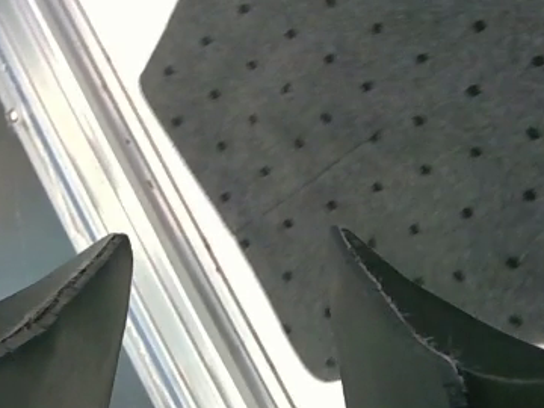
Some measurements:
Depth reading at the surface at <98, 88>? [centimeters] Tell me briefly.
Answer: Close to 36.0cm.
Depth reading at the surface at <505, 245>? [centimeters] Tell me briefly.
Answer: Close to 22.1cm.
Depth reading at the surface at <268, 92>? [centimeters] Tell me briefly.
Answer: Close to 27.0cm.
